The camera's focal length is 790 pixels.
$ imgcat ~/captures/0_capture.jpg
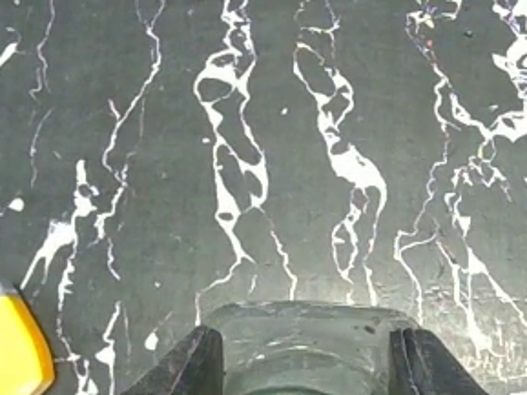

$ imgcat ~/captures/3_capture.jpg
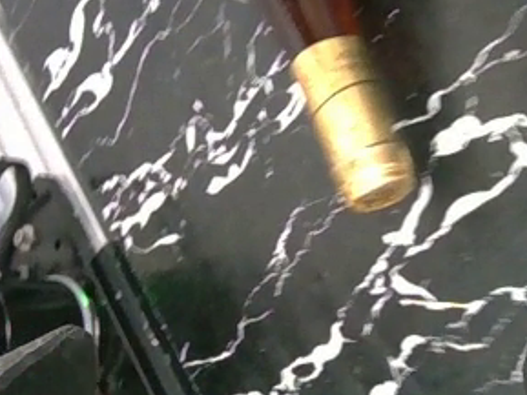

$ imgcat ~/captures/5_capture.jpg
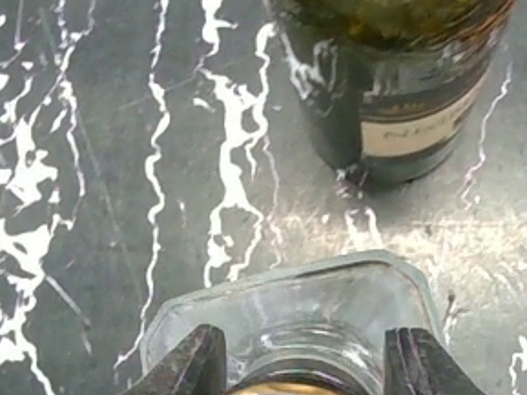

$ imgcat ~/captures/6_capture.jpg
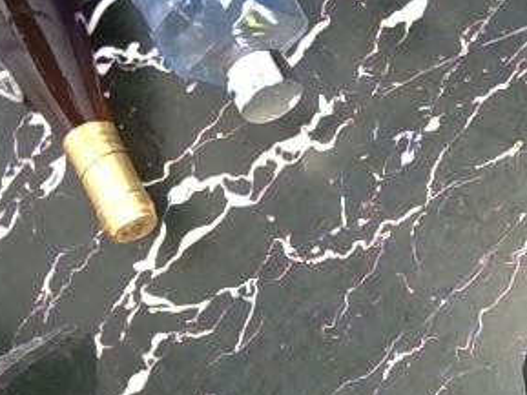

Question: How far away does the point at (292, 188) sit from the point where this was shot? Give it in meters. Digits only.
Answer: 0.442

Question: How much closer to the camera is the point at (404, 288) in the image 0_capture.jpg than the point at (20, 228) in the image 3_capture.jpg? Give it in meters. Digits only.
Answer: 0.147

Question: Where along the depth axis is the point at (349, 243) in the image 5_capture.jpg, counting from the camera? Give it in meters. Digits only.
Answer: 0.366

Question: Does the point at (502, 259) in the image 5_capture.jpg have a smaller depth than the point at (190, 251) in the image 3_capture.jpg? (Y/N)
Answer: Y

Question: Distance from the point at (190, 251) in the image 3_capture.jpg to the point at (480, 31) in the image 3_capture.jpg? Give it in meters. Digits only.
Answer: 0.185

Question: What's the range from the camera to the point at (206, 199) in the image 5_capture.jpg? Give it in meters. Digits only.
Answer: 0.379

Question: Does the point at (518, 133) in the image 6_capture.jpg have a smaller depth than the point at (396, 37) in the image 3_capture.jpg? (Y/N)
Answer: N

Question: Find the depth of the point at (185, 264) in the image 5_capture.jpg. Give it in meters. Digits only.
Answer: 0.375

